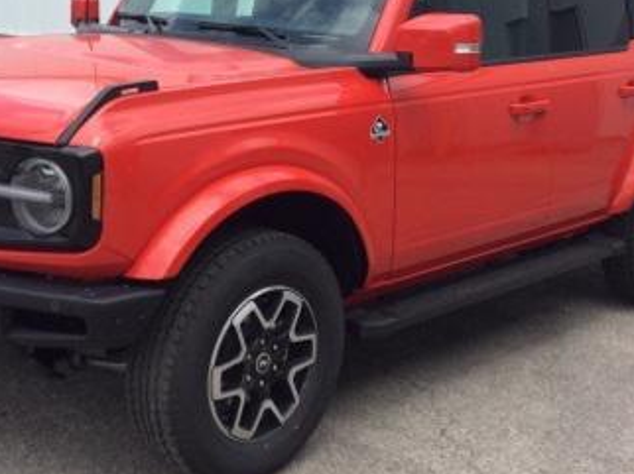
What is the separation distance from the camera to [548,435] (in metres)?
4.24

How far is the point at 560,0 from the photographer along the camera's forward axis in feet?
16.4

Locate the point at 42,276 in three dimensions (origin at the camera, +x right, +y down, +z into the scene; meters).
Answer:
(-0.80, 0.11, 3.33)

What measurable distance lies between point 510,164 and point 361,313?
3.08 feet

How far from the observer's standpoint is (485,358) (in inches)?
196

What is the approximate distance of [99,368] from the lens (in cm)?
345

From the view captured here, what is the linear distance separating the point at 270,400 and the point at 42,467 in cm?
79

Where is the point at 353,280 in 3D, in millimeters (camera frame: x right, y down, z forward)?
(129, 153, 4119)

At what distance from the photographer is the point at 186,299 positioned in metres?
3.43

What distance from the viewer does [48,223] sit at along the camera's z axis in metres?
3.24

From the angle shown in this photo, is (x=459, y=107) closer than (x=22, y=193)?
No

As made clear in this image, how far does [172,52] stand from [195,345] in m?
1.24

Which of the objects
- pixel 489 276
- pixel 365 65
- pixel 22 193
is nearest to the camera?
pixel 22 193

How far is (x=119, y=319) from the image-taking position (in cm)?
323

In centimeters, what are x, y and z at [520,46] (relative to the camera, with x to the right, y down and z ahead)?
(84, -79, 473)

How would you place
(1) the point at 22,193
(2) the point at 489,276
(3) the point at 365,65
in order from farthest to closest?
(2) the point at 489,276
(3) the point at 365,65
(1) the point at 22,193

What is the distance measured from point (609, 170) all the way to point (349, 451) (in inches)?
78.9

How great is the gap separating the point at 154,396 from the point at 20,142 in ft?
2.78

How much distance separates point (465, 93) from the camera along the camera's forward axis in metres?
4.35

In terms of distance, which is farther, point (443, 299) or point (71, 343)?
point (443, 299)

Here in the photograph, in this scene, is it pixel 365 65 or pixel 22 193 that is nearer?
pixel 22 193

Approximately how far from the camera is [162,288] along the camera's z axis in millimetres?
3344

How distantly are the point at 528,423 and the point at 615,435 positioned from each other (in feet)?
1.01
